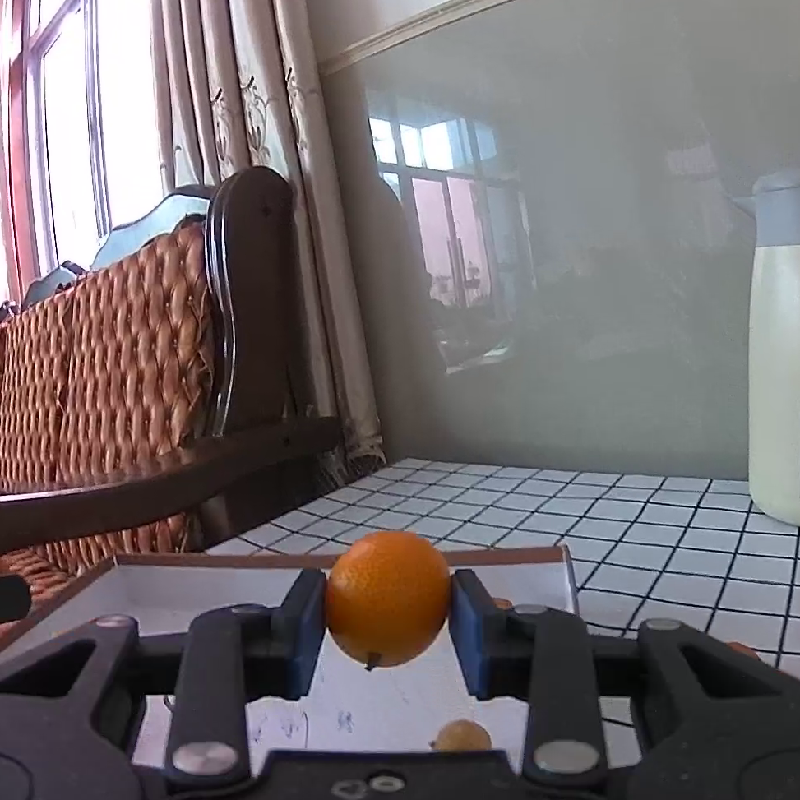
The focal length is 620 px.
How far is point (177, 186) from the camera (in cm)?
86.6
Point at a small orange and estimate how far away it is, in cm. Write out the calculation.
Position in the image: (389, 598)
Endpoints: (388, 531), (388, 667)
Size in pixels = 667 - 531 = 136 px
Physical size ~ 3.0 cm
Distance = focal length * physical size / size in pixels = 620 * 3.0 / 136 = 13.7 cm
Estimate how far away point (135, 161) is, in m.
1.248
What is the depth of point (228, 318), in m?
0.710
